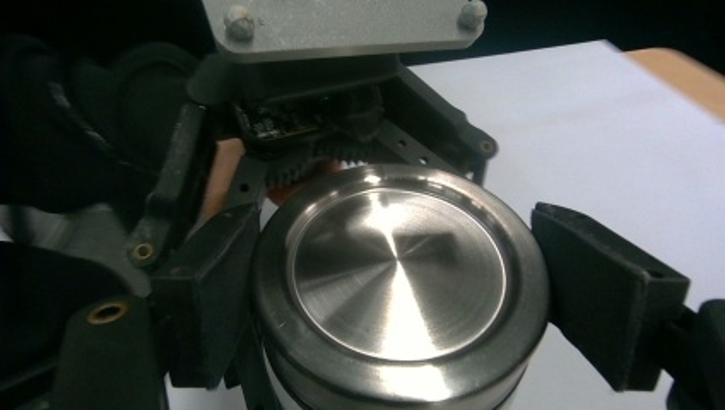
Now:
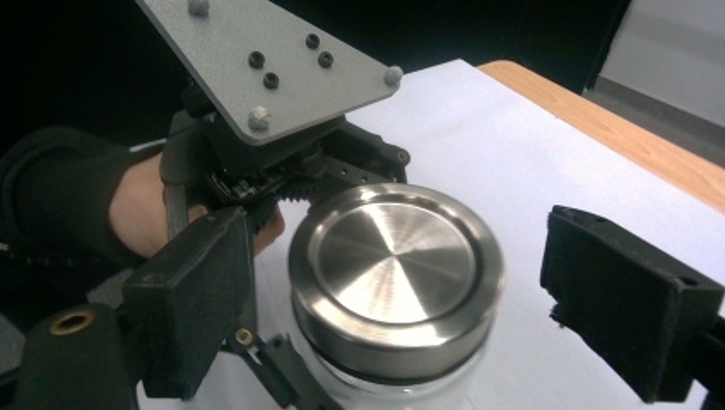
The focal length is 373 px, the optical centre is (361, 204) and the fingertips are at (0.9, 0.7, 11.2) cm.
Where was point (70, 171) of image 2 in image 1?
[166, 85]
